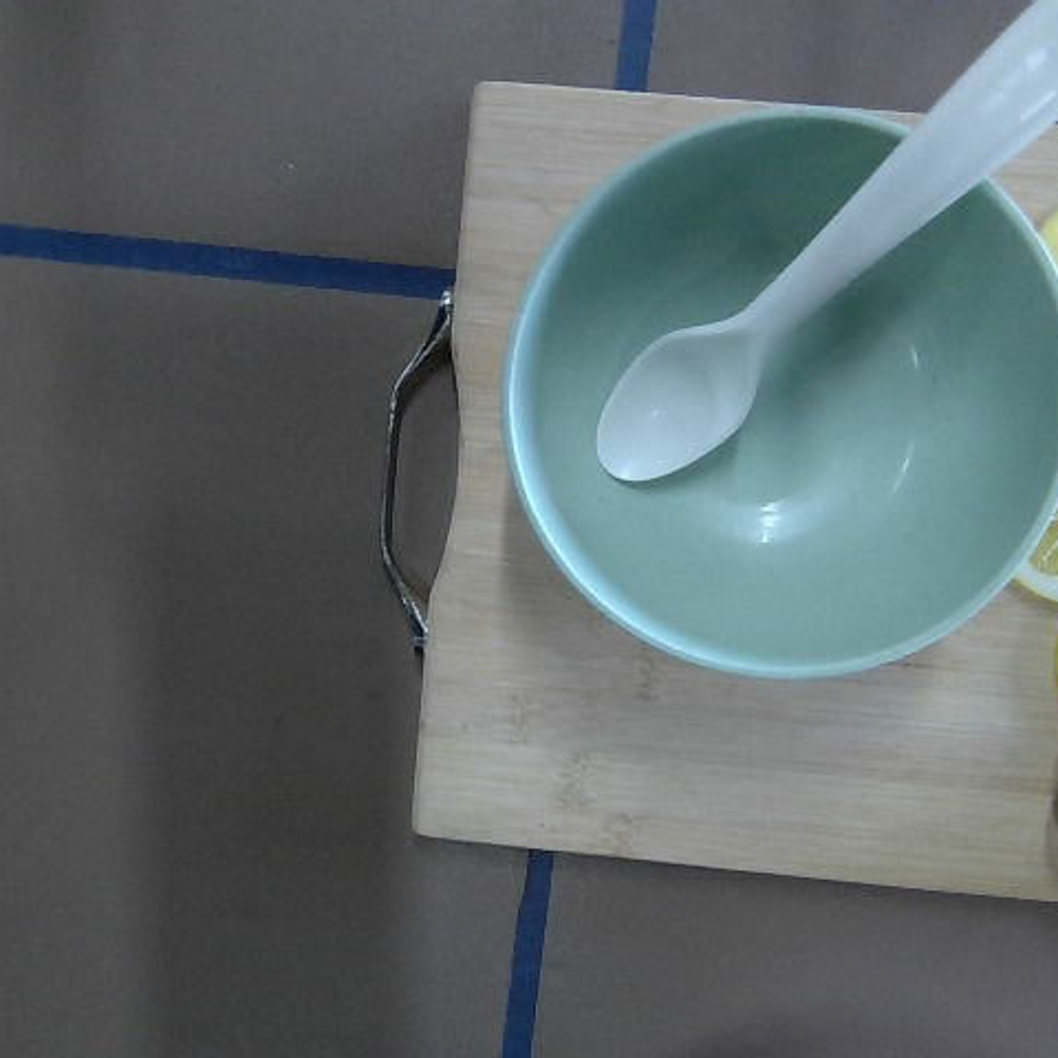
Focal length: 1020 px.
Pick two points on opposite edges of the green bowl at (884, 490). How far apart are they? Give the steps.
Physical span ≈ 13.6 cm
Opposite edges: (554, 246), (1031, 546)
Span in pixels = √((1031 − 554)² + (546 − 246)²) = 563 px
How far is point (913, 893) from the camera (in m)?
0.339
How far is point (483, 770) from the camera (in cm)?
33.1
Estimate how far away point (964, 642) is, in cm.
32.1
